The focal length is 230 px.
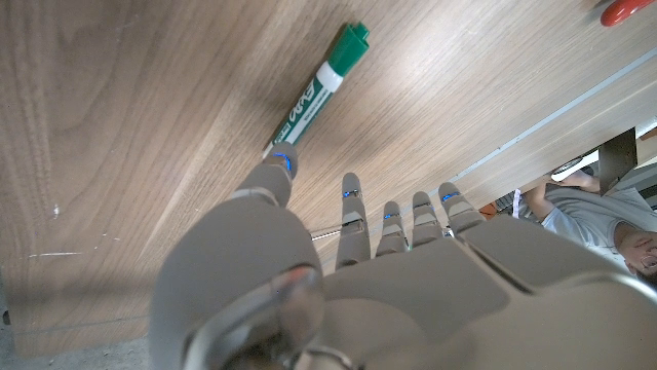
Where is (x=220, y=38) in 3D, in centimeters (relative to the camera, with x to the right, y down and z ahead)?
(-6.2, -8.3, 13.0)

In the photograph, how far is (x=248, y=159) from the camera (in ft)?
0.695

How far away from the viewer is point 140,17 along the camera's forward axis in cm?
11.3

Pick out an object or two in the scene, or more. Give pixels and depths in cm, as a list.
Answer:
- table (123, 123): 15.3 cm

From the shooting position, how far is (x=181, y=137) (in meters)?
0.173

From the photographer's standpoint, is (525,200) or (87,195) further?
(525,200)

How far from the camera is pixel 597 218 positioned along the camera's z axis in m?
1.148

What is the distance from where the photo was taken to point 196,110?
16.0cm

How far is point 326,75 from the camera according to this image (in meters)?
0.151

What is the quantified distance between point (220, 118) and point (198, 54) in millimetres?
44

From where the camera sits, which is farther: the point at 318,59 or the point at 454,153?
the point at 454,153

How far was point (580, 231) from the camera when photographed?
115.2cm

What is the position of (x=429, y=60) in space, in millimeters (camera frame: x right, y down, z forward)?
(80, -100, 181)

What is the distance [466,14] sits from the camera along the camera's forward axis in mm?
160

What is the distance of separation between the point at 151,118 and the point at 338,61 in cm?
13.1

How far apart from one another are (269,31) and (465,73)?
0.564 feet

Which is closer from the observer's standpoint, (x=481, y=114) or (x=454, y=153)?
(x=481, y=114)

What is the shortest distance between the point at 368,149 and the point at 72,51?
22.1 cm
